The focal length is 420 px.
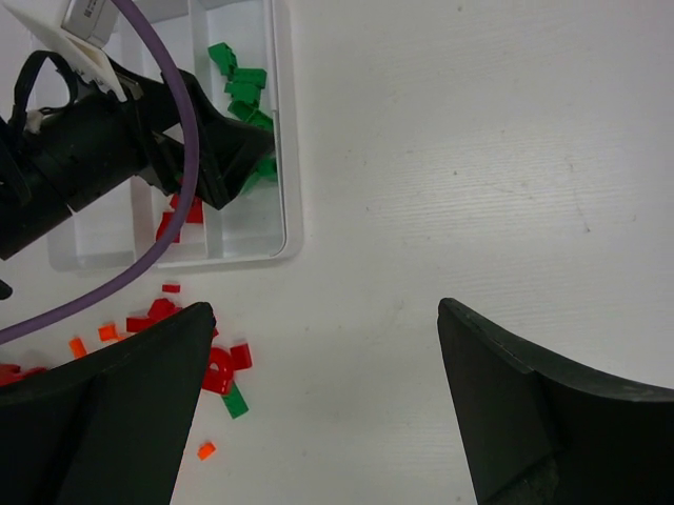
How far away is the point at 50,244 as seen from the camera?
1.427 ft

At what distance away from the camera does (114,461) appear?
8.4cm

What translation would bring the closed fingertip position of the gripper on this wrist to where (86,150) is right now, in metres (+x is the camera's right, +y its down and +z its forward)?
(-0.148, -0.083, 0.101)

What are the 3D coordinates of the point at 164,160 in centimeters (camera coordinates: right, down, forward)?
(-12.0, -6.5, 28.4)

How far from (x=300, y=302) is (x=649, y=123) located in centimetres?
34.9

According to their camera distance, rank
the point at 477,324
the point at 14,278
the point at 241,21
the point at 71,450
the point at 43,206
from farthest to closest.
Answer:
the point at 14,278, the point at 241,21, the point at 43,206, the point at 477,324, the point at 71,450

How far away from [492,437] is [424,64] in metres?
0.372

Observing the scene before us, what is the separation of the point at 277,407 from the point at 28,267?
336 mm

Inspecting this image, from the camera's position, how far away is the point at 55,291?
0.472 m

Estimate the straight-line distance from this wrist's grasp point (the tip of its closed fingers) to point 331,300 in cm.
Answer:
25.9

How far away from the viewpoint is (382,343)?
39.6 centimetres

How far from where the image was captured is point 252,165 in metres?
0.333

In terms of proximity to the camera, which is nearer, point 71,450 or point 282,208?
point 71,450

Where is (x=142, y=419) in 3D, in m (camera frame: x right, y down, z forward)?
(-0.046, 0.038, 0.096)

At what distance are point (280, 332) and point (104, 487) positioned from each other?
0.338 m

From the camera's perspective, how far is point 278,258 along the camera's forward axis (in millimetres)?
417

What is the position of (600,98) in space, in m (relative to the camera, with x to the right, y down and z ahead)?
(0.230, -0.138, 0.361)

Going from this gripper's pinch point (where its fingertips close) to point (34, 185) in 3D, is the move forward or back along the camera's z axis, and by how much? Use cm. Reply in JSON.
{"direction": "forward", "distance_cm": 8.8}

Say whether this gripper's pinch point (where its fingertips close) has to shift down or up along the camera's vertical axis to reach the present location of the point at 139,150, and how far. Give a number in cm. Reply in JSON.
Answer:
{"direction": "up", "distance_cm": 8.9}

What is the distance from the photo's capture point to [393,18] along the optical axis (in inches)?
15.63

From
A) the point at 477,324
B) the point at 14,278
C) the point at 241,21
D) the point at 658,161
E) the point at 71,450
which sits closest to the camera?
the point at 71,450

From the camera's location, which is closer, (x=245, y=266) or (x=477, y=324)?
(x=477, y=324)

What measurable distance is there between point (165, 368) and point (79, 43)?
0.205 metres

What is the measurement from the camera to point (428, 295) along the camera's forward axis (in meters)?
0.388

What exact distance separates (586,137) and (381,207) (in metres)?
0.190

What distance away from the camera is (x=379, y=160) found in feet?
1.307
